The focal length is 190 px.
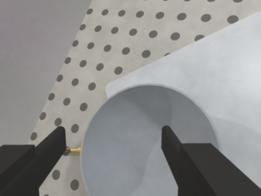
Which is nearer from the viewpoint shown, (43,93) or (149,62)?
(149,62)

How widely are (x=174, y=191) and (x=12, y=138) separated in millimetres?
1773

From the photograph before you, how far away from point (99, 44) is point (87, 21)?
3.29 inches

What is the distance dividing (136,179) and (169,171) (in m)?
0.054

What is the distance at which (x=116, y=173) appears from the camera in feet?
0.989

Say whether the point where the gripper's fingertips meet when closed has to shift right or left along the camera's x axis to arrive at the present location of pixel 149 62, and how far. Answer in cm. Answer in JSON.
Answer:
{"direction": "right", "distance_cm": 5.2}

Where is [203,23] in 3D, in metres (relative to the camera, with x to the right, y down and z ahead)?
(0.139, -0.143, 0.356)

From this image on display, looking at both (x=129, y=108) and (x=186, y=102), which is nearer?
(x=186, y=102)

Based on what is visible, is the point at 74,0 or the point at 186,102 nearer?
the point at 186,102

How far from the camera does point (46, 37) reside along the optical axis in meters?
1.916

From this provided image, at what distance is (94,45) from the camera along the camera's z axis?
42.8 cm

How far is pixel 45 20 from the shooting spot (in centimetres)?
200.4

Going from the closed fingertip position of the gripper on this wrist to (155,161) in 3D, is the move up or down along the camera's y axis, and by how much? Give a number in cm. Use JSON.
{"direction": "down", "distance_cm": 6.7}

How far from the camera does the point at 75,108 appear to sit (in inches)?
15.39

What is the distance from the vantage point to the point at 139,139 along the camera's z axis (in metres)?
0.320

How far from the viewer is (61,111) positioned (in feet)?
1.315

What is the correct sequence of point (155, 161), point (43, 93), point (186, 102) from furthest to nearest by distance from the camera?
point (43, 93) > point (155, 161) > point (186, 102)

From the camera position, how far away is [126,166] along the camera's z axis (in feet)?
1.019

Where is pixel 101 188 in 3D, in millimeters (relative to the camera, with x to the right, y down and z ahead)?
(-42, 133, 275)

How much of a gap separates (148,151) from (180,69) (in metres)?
0.156

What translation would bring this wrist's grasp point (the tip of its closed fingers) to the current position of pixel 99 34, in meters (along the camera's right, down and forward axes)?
(-0.057, -0.182, 0.274)

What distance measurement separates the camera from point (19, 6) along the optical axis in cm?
225.0

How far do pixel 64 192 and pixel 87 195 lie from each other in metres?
0.049

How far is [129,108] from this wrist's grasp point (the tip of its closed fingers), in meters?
0.158

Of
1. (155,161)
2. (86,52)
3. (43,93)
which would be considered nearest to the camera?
(155,161)

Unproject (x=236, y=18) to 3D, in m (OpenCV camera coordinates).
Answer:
(0.192, -0.143, 0.337)

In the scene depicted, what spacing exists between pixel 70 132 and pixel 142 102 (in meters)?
0.167
